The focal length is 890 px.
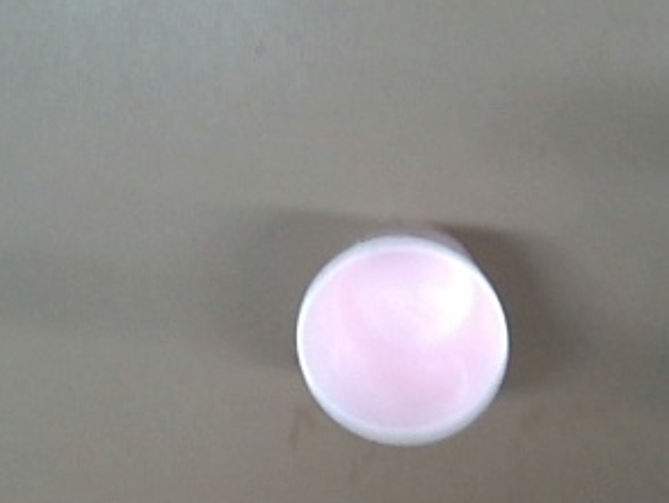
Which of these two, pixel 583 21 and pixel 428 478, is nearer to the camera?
pixel 583 21

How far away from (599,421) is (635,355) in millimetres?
36

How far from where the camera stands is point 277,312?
1.343 ft

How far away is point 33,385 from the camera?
1.421 ft

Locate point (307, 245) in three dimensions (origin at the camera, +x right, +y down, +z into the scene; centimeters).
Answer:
(-1.2, -0.2, 40.0)

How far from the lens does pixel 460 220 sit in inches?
15.32

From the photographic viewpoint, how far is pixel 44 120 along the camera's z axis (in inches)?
15.87

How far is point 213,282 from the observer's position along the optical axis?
16.14 inches

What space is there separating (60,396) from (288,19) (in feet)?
0.68

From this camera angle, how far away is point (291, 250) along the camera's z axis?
0.40 m

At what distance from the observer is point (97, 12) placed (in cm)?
39.0

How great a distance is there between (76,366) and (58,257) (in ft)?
0.17

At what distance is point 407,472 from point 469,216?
5.03 inches

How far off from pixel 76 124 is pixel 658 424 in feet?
0.97

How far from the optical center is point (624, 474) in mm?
405

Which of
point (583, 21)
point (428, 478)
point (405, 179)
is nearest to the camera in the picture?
point (583, 21)

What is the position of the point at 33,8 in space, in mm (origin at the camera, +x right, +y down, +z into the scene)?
(-125, -101, 393)

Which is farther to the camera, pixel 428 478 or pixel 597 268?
pixel 428 478

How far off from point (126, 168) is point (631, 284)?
229 millimetres

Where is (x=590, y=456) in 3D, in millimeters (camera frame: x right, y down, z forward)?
(121, 97, 405)

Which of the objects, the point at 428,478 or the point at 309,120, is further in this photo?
the point at 428,478

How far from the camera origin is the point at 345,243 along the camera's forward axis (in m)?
0.40

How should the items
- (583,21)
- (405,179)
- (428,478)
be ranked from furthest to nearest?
(428,478) > (405,179) > (583,21)
